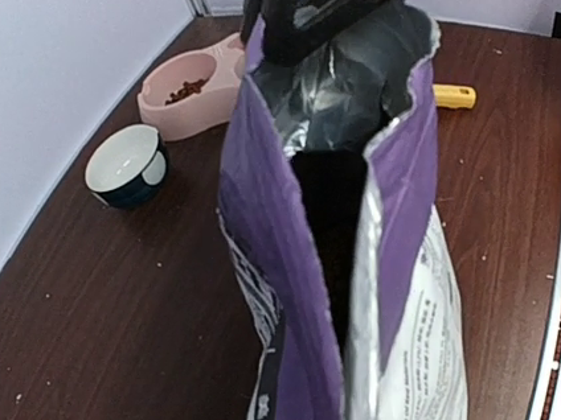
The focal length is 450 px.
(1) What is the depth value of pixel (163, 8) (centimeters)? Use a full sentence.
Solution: Pixel (163, 8) sits 83 centimeters from the camera.
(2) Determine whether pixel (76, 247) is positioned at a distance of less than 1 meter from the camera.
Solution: yep
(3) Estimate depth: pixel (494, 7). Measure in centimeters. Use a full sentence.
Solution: Relative to the camera, pixel (494, 7) sits at a depth of 62 centimeters.
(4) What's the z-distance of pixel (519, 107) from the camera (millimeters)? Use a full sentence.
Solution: The distance between the lens and pixel (519, 107) is 495 millimeters.
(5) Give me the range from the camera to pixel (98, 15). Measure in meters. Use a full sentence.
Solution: Seen from the camera, pixel (98, 15) lies at a depth of 0.70 meters.
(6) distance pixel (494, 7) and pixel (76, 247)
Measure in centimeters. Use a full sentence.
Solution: The vector from pixel (494, 7) to pixel (76, 247) has a length of 73 centimeters.
